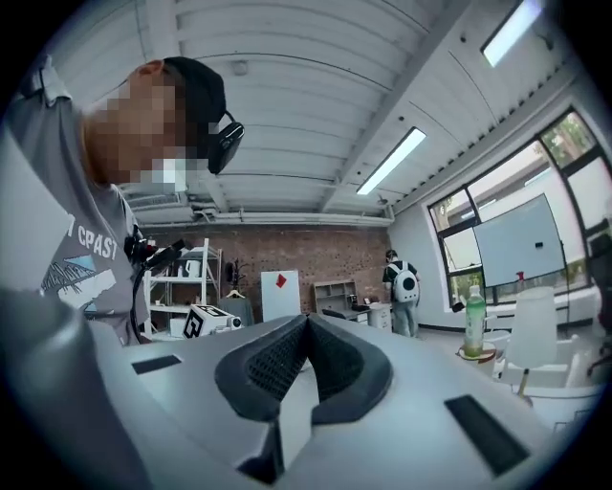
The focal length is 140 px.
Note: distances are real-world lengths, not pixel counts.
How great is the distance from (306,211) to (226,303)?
236.6cm

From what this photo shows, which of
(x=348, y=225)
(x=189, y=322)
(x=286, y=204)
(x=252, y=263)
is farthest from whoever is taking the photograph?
(x=348, y=225)

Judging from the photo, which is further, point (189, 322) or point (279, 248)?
point (279, 248)

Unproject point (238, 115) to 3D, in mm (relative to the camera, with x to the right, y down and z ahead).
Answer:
(-698, -1295, 1091)

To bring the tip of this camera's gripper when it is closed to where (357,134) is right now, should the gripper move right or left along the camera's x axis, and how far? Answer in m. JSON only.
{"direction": "right", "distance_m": 0.599}

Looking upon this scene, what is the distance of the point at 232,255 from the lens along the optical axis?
246.3cm

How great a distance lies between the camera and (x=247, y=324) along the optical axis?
5.938 ft

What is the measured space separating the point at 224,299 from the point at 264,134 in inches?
84.70

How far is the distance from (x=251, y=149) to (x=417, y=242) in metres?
3.524

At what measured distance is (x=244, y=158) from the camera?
164.9cm

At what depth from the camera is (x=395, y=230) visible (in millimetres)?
3329

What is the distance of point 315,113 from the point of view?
118.7 centimetres

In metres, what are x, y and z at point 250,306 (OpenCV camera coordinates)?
(-0.834, 0.912, 1.913)

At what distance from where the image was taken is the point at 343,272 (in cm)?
294.6

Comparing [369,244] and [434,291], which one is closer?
[434,291]

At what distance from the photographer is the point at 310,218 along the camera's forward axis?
2721mm

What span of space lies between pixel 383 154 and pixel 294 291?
7.706 feet

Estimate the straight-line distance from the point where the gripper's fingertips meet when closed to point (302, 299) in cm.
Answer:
266.2

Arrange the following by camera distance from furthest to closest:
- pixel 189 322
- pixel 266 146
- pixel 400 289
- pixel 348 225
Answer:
pixel 348 225 → pixel 400 289 → pixel 266 146 → pixel 189 322

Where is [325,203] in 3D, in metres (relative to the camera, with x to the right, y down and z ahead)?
(0.334, -0.756, 2.649)

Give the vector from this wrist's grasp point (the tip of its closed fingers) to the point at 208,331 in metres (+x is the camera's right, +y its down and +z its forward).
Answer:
(-0.158, 0.094, 0.086)

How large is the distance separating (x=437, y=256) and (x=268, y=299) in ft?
10.368

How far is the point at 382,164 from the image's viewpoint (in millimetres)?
1481

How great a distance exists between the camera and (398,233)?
10.647 feet

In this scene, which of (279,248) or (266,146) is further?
(279,248)

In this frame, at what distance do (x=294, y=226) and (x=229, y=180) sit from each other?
1.522 m

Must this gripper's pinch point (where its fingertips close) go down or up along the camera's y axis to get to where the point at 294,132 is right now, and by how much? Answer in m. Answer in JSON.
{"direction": "up", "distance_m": 1.309}
